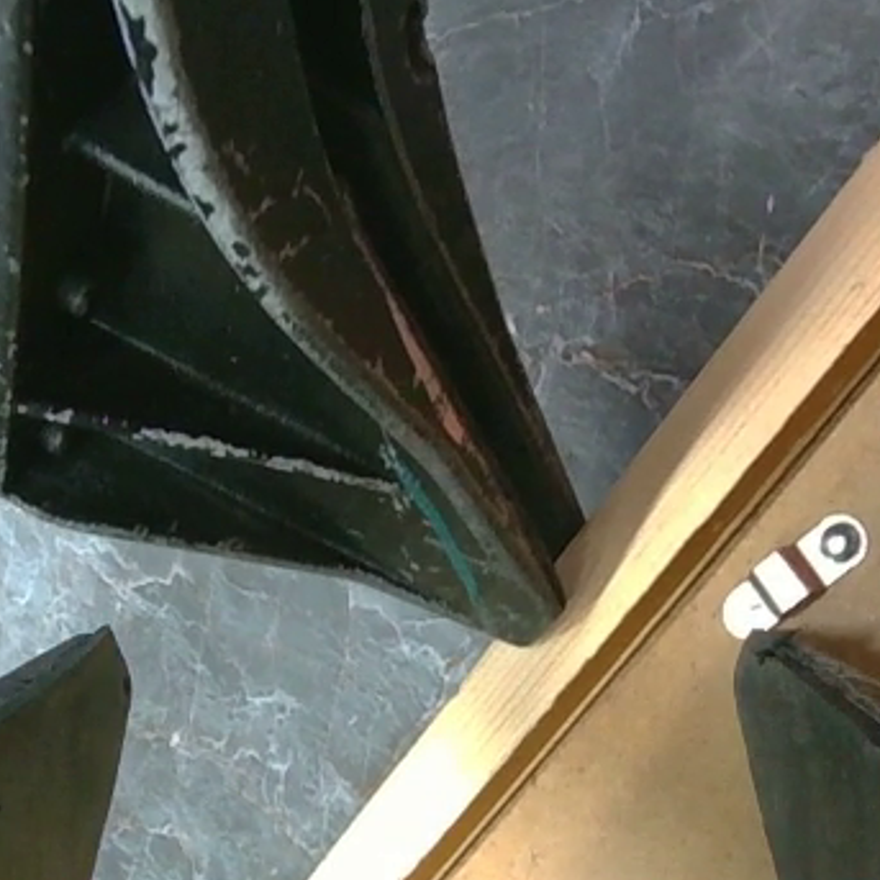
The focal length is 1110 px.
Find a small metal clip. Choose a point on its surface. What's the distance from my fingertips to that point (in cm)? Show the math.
Where the fingertips would meet: at (428, 657), depth ~ 15.0 cm
Small metal clip: at (804, 565), depth ~ 15.0 cm
Forward = object depth - fingertip depth = 15.0 - 15.0 = 0.0 cm
Right of the fingertips ~ 5.1 cm
Down from the fingertips ~ -1.2 cm
Total distance = sqrt(forward**2 + right**2 + down**2) = sqrt(0.0**2 + 5.1**2 + (-1.2)**2) = 5.2 cm
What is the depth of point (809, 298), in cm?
14.4
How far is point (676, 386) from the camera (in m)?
0.18
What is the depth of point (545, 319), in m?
0.20
